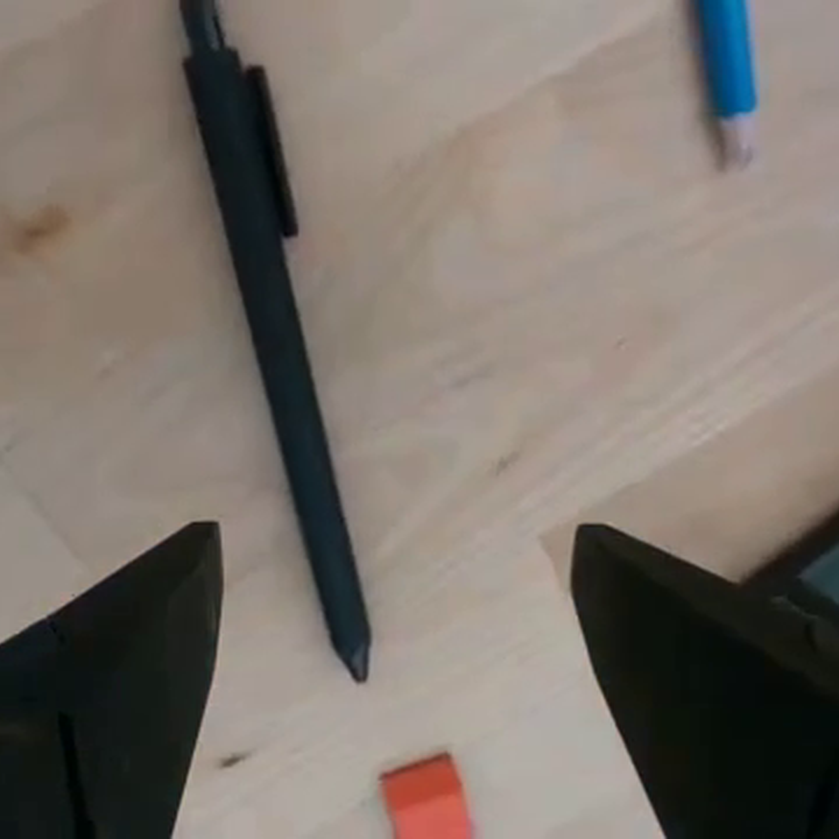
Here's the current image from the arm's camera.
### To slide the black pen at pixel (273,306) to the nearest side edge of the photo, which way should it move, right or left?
left

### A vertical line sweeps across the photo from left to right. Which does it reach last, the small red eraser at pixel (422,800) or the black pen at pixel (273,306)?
the small red eraser

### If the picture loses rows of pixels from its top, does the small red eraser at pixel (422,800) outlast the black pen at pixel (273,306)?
yes

